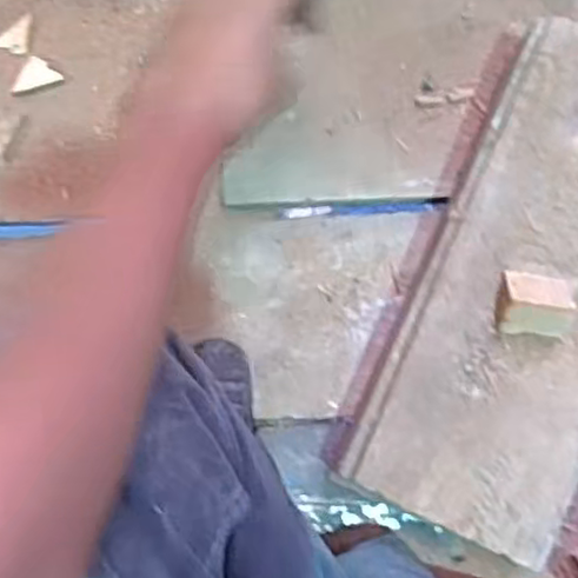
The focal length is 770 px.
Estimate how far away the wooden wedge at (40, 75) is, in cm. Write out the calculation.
Edge pixels: (14, 79), (64, 79)
Physical size ≈ 3.6 cm
Size in pixels = 64 - 14 = 50 px
Distance from the camera = focal length × physical size / size in pixels = 770 × 3.6 / 50 = 55.4 cm
